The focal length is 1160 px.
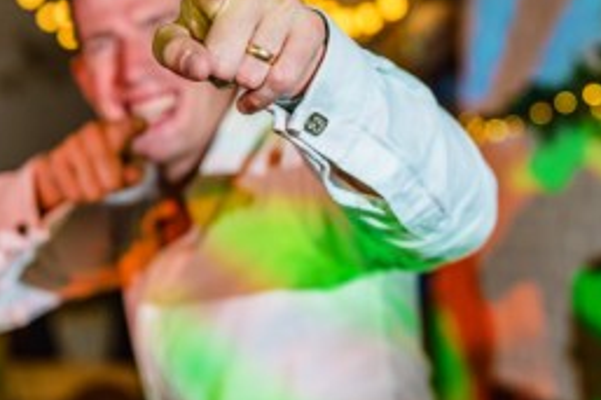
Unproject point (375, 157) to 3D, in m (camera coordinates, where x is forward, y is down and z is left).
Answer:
(1.10, -0.04, -0.07)

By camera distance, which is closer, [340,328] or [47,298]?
[340,328]

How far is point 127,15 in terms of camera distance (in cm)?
149

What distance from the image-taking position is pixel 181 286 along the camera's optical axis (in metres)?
1.47

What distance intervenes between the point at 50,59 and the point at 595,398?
8494 mm

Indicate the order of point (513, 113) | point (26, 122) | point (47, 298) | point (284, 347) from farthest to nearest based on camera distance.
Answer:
point (26, 122)
point (513, 113)
point (47, 298)
point (284, 347)

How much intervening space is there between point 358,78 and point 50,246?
0.87 metres

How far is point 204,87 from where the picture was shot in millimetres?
1481

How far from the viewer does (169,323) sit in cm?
146

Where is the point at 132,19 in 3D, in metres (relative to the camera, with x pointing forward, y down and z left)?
(1.49, -0.23, 0.22)

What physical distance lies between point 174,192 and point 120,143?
122 mm

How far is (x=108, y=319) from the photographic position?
8.79 m

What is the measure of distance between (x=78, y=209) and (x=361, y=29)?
3040mm

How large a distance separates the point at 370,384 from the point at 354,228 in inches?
8.3

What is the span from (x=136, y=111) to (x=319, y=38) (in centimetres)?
51

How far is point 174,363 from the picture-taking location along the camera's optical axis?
145 cm

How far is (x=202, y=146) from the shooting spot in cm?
152

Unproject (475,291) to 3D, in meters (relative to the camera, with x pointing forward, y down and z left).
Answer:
(3.91, 0.29, -0.56)

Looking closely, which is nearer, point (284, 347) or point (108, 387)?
point (284, 347)

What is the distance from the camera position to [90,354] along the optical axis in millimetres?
8715

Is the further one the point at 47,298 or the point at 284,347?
the point at 47,298

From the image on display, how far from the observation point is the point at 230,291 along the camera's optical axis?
1.42 metres

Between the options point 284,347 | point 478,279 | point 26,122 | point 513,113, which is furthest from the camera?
point 26,122
